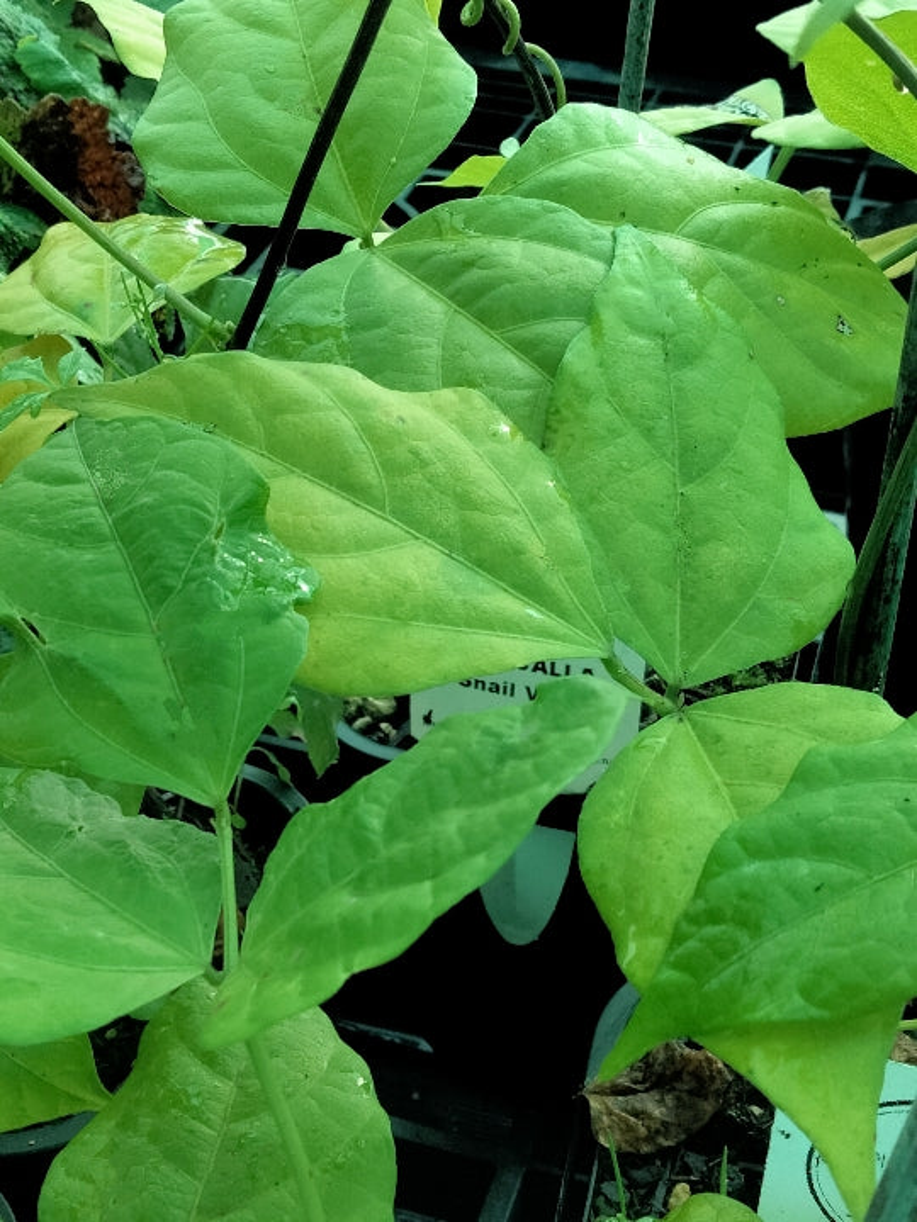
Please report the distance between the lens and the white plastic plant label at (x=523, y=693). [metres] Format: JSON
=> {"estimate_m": 0.586}
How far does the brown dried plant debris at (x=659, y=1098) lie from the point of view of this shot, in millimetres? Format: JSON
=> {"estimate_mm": 609}
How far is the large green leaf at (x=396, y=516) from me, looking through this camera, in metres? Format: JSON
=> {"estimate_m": 0.428}
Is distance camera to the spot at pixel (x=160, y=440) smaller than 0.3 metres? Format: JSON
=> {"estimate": false}
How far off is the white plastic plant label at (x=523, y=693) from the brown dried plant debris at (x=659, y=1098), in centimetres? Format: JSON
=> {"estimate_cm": 13.9}
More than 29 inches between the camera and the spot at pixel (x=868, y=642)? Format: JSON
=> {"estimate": false}
